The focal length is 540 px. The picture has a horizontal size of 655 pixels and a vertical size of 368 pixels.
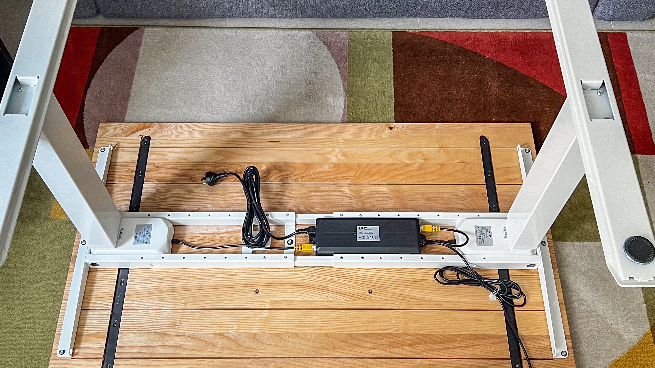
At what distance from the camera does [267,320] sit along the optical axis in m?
1.30

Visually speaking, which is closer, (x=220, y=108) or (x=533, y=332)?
(x=533, y=332)

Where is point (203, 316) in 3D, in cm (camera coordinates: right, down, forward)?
(-30, 32, 130)

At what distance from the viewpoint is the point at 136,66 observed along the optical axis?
187 centimetres

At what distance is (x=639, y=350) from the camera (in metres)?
1.48

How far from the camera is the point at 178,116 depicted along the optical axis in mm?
1775

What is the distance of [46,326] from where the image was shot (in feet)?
4.80

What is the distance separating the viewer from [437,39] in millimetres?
1955

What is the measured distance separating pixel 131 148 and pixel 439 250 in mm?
896

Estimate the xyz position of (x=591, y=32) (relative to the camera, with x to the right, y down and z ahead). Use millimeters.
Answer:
(486, -280, 1003)

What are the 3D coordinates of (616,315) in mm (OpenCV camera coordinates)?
(796, 362, 1518)

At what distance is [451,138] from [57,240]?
1.19m

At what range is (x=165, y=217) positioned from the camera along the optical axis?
1.37 m

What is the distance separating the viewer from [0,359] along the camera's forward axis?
4.67 ft

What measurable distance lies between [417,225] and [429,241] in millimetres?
52

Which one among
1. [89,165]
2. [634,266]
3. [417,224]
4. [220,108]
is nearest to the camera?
[634,266]

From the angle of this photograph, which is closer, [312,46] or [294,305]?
[294,305]

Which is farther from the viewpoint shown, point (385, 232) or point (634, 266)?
point (385, 232)

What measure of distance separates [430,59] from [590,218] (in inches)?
29.1

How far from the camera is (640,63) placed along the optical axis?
1.91 m

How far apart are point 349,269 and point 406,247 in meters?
0.15

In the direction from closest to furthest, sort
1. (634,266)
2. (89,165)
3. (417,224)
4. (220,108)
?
(634,266) < (89,165) < (417,224) < (220,108)

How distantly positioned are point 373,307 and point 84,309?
0.70 m
